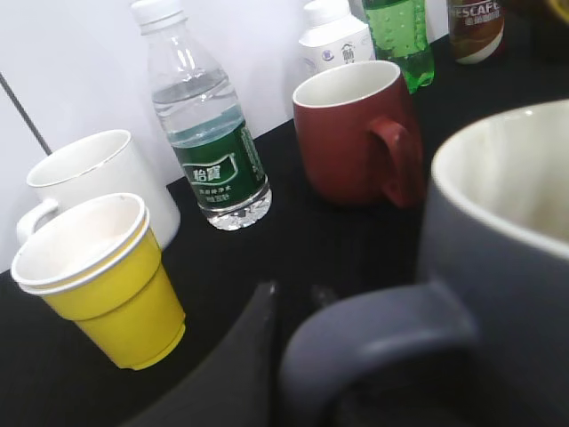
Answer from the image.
How far apart, point to point, are the red mug at [360, 134] and the spot at pixel [388, 125], in m? Number only.
0.019

Which lies at a shorter distance from the camera: the red mug at [360, 134] or the green bottle at [400, 41]?
red mug

Judging by depth only, is the white mug at [98, 178] nearer to the viewer than the spot at pixel [143, 402]? Return a boolean.
false

Report the depth value at the spot at pixel [511, 32]. [m] Number only.
0.512

Is the spot at pixel [411, 119] set back farther from the camera than the spot at pixel [224, 35]? Return a boolean.
false

I'd like the distance from the camera to the spot at pixel [414, 192]. [m] Number only.
0.273

